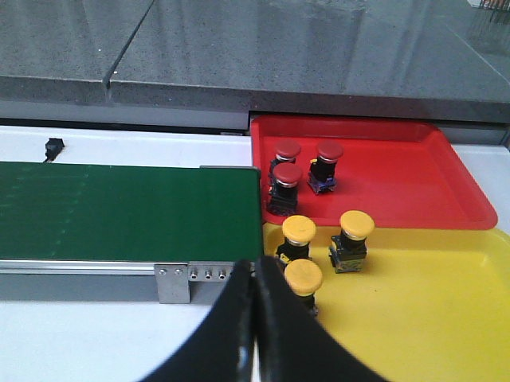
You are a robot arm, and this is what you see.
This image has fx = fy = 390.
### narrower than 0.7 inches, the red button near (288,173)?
No

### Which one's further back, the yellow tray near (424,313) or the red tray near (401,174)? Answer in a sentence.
Of the yellow tray near (424,313) and the red tray near (401,174), the more remote from the camera is the red tray.

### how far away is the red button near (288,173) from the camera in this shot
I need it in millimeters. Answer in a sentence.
The z-distance from the camera to the red button near (288,173) is 495 millimeters.

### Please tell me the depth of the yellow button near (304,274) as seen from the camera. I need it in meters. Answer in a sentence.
Relative to the camera, the yellow button near (304,274) sits at a depth of 0.381 meters.

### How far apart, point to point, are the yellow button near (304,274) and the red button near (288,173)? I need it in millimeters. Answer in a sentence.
Going straight from the yellow button near (304,274) to the red button near (288,173) covers 152 millimeters.

